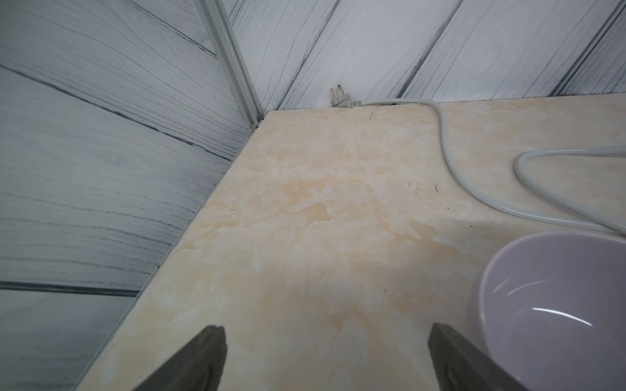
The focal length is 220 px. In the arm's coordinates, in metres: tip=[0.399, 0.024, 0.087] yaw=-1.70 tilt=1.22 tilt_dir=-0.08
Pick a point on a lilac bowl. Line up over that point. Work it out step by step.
Lilac bowl: pixel (546, 314)
Going straight down, the gripper lands at: (331, 357)
Gap right in the image ≈ 0.143 m
Gap up in the image ≈ 0.018 m
Image right, in the arm's axes = (cos(yaw), sin(yaw)) = (cos(-1.70), sin(-1.70)) = (-0.129, -0.992)
Image up, in the arm's axes = (-sin(yaw), cos(yaw)) = (0.992, -0.129)
Move = gap right · image right + gap up · image up = 0.143 · (-0.129, -0.992) + 0.018 · (0.992, -0.129) = (-0.001, -0.144) m
Target = tip + move = (0.399, 0.024) + (-0.001, -0.144) = (0.398, -0.120) m
Length of the move = √((-0.001)² + (-0.144)²) = 0.144 m
Lined up before the move (within 0.02 m)? 0.144 ≥ 0.02, so no
